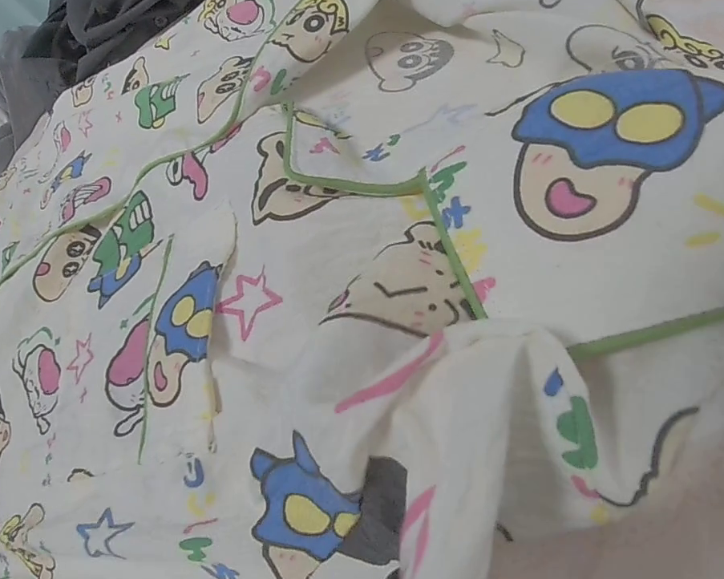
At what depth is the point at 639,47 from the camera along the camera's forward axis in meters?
0.102

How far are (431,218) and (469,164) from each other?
17 millimetres

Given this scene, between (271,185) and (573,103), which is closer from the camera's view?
(573,103)

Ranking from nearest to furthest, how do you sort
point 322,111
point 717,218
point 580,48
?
point 717,218 → point 580,48 → point 322,111

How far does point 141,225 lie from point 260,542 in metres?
0.152

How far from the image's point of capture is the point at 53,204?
27.9cm

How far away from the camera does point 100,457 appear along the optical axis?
132mm

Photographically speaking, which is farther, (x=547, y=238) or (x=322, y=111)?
(x=322, y=111)

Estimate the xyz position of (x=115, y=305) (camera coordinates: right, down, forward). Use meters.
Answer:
(-0.107, 0.004, 0.169)

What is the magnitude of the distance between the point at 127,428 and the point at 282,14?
0.225 metres

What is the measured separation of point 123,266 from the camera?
18.1cm

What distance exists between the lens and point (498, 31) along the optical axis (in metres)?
0.146

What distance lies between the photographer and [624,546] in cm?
6.5

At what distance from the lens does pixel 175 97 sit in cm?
24.3

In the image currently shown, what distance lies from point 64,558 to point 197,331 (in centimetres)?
10.0

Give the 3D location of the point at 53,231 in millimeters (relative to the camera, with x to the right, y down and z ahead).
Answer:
(-191, -41, 231)

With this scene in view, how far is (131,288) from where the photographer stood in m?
0.167

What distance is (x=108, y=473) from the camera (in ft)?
0.417

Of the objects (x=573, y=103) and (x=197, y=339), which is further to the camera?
(x=197, y=339)

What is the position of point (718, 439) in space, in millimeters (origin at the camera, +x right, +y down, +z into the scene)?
(76, 30, 65)

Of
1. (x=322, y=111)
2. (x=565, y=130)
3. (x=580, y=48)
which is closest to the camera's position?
(x=565, y=130)

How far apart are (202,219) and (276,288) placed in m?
0.064

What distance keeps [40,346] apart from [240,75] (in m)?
0.175
